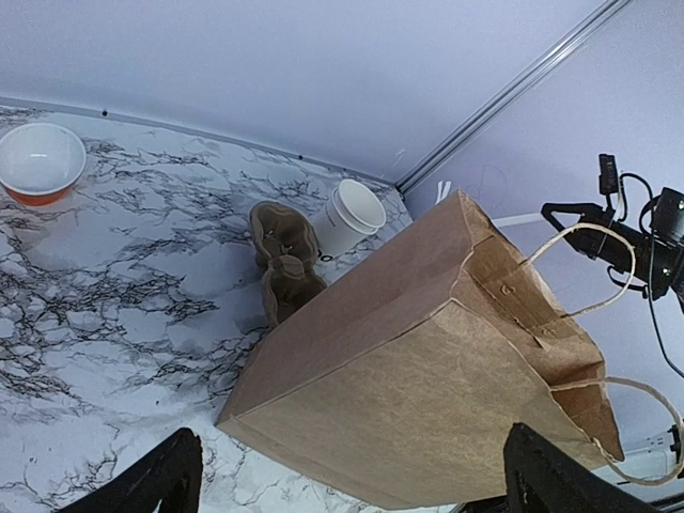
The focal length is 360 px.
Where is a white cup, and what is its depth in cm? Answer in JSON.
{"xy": [353, 214], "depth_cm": 48.7}
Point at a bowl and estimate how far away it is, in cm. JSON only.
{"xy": [41, 154], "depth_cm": 31.3}
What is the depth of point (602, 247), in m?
0.39
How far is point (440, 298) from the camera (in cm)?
16.5
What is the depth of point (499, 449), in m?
0.23
